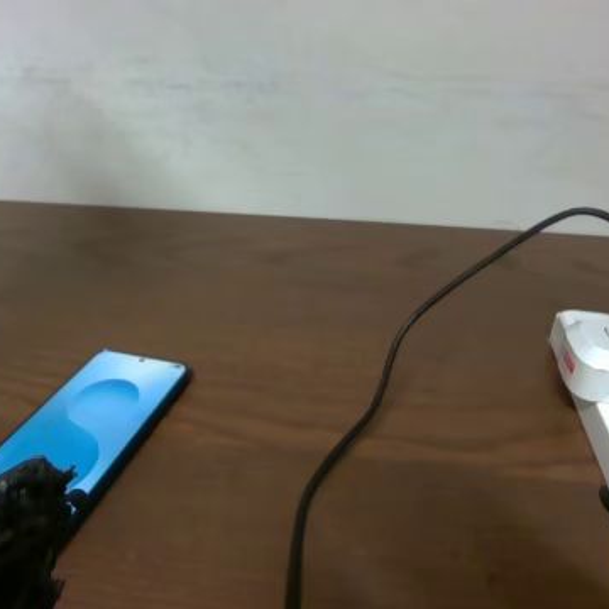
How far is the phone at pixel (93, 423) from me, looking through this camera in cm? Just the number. 32.6
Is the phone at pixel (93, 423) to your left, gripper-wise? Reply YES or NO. YES
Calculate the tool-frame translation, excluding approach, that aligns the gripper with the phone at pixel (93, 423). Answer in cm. left: 13.8, down: 13.0
